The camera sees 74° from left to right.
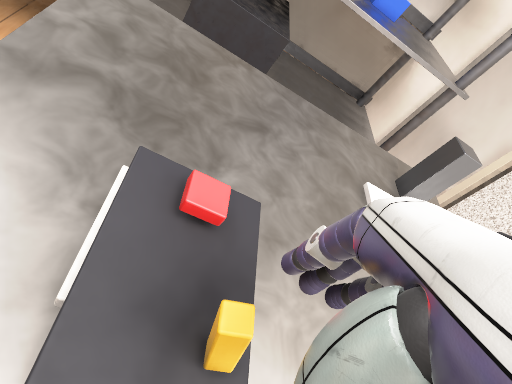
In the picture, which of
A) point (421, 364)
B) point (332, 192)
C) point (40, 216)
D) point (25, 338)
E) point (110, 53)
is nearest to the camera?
point (421, 364)

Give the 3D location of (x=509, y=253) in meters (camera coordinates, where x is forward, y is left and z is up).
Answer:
(0.066, -0.049, -0.012)

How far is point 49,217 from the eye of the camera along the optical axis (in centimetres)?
28.1

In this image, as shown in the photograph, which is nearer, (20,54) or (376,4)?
(20,54)

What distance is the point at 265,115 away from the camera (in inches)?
22.50

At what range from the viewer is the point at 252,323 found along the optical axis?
0.168m

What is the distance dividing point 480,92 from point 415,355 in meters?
1.947

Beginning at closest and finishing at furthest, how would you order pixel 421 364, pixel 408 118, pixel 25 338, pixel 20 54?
pixel 421 364
pixel 25 338
pixel 20 54
pixel 408 118

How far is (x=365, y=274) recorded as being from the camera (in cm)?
47.1

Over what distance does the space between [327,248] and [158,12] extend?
0.569 metres

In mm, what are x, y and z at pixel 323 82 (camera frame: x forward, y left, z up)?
(1762, -350, 568)

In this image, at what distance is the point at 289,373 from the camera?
0.320m

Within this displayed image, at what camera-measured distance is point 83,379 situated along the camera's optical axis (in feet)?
0.558

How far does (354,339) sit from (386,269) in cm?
2.6

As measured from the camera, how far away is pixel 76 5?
463mm

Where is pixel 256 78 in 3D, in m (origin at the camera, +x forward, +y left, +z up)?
(0.632, -0.001, 0.211)

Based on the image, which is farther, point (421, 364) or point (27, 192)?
point (27, 192)

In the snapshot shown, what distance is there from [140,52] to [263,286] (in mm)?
364

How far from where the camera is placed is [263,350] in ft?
1.046

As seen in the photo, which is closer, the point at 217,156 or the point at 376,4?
the point at 217,156

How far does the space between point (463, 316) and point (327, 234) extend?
0.093 meters

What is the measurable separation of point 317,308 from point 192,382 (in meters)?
0.218

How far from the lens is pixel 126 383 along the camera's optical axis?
0.588ft
